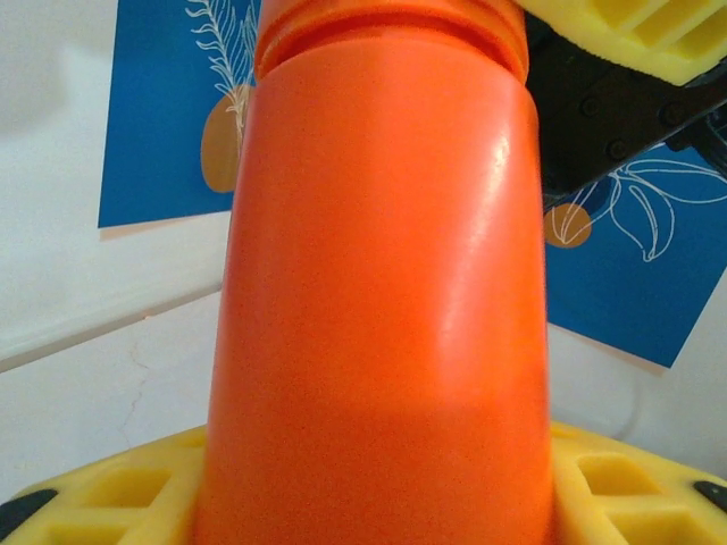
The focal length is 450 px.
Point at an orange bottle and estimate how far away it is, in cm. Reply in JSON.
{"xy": [379, 405], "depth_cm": 5.1}
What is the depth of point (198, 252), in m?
0.667
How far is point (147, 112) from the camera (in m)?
0.495
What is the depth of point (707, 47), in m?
0.079
